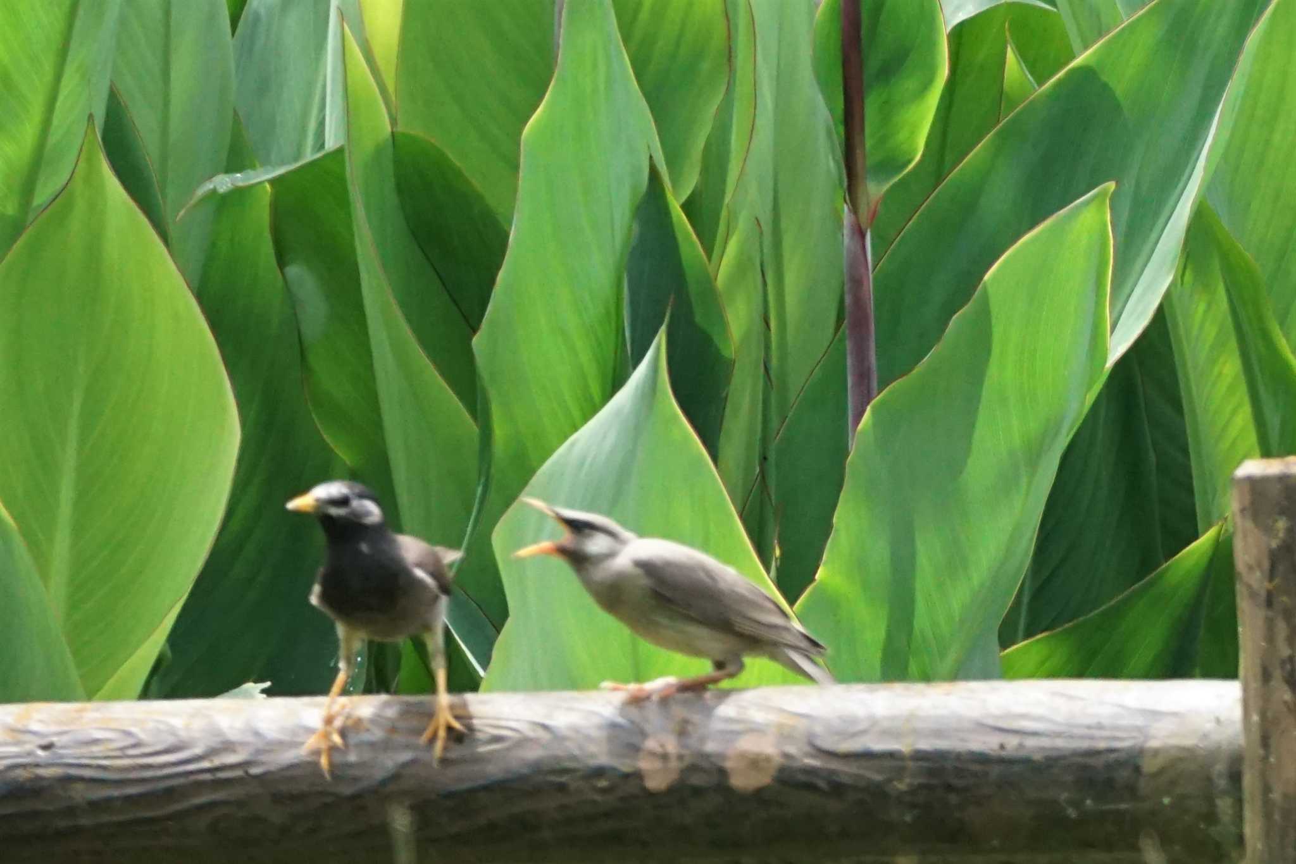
In this photo, of the green leaf at x=395, y=346 and the spot at x=1253, y=543, the one closer to the camera is the spot at x=1253, y=543.
In this photo, of the spot at x=1103, y=566 and the spot at x=147, y=625, the one closer to the camera is the spot at x=147, y=625.
From the viewpoint of this photo, the spot at x=461, y=88 is 1.64 meters away.
The Euclidean distance from the spot at x=461, y=88 to the green leaf at x=395, y=346 measures 0.22 meters.
Taking depth into account, the spot at x=1103, y=566 and the spot at x=1253, y=543 are 0.85 meters apart.
